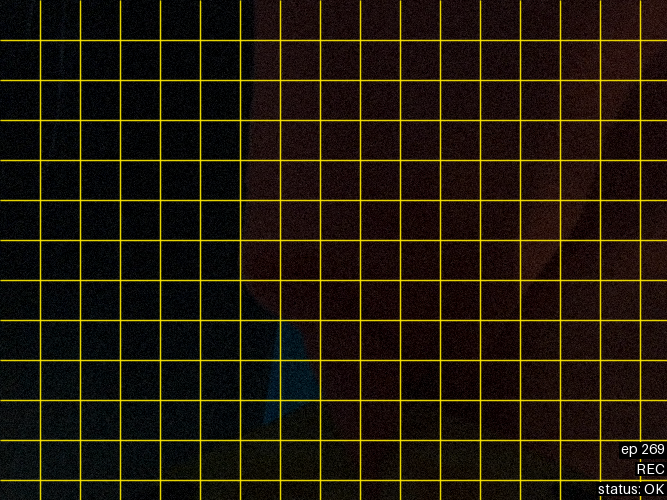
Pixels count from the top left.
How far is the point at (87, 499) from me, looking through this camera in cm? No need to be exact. 18 cm
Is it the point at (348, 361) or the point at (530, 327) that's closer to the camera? The point at (348, 361)
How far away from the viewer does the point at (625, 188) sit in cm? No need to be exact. 10 cm
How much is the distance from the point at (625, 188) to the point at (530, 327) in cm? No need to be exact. 3 cm
